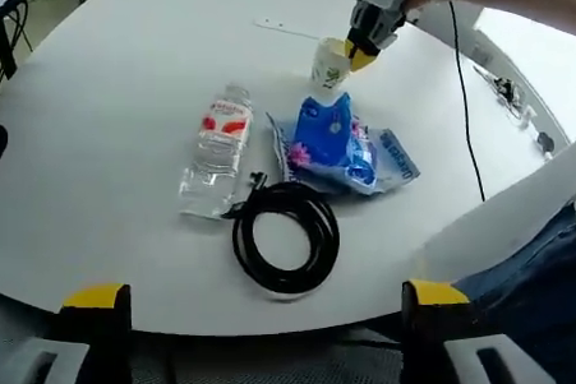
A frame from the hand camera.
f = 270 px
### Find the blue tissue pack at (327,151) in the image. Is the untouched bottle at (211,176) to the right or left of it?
left

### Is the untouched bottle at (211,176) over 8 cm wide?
No

